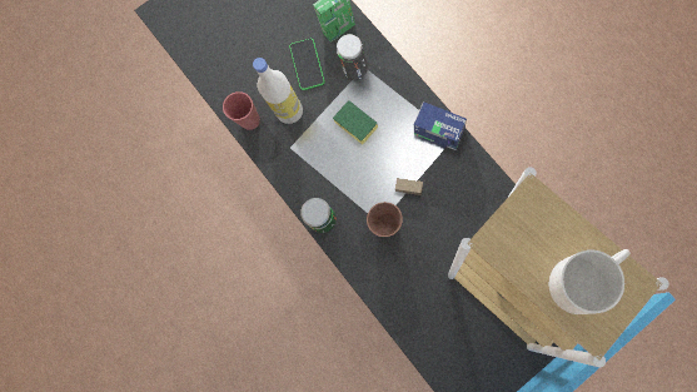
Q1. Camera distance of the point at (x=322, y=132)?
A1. ~5.4 feet

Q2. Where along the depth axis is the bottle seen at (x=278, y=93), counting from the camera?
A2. ~4.8 feet

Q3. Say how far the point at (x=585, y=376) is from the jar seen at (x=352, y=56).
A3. ~3.1 feet

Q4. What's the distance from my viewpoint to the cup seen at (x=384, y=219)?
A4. ~5.1 feet

